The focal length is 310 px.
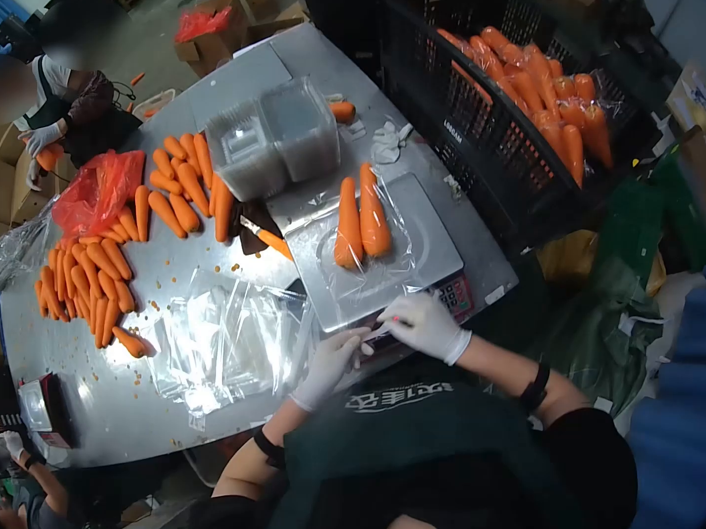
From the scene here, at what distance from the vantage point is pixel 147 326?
721 millimetres

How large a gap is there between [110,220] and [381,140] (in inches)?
33.87

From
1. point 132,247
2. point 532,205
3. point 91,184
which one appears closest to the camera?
point 532,205

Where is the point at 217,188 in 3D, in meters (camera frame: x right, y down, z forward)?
(-0.348, -0.196, 0.715)

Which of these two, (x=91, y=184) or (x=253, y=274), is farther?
(x=91, y=184)

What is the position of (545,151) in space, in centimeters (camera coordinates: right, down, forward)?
(29.6, -16.5, 37.2)

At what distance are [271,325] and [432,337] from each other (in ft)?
1.28

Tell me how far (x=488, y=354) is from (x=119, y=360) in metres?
0.98

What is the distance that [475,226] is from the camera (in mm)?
673

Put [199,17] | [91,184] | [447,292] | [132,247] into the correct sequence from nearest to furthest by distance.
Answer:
[447,292] → [132,247] → [91,184] → [199,17]

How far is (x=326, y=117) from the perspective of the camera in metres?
0.57

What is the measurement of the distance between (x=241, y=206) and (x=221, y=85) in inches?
15.17

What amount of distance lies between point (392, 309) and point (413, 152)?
0.44 m

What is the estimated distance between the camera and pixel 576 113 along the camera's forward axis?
0.49 meters

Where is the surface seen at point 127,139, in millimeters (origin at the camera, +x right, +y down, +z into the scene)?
(-821, -456, 820)

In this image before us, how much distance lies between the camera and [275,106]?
585 mm

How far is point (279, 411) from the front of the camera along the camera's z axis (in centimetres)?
41.9

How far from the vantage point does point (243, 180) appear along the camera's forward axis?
0.61 metres

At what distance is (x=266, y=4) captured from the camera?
1.80m

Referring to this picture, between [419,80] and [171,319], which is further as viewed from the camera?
[171,319]

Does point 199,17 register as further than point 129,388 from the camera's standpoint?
Yes

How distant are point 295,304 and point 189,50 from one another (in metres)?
1.88

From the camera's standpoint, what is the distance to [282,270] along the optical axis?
708 millimetres
